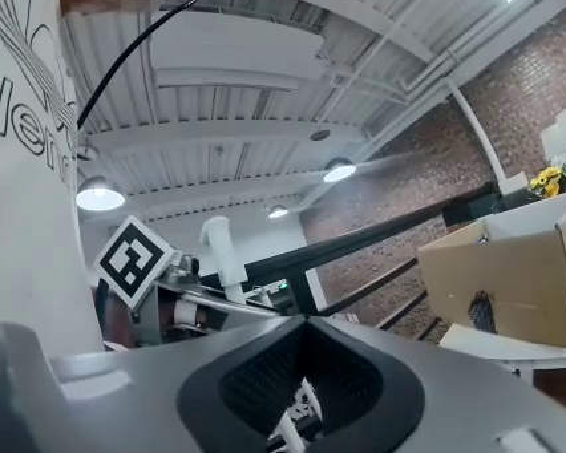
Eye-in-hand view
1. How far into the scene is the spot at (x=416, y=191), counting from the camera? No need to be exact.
About 289 centimetres.
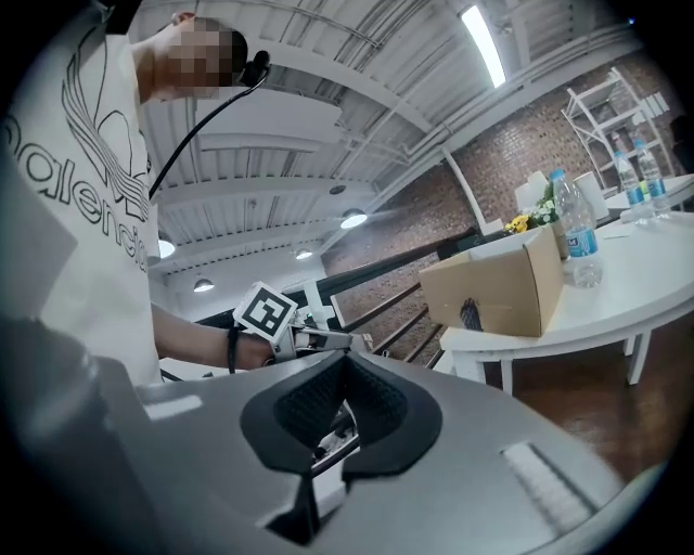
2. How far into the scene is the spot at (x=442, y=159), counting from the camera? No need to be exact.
About 243 centimetres.
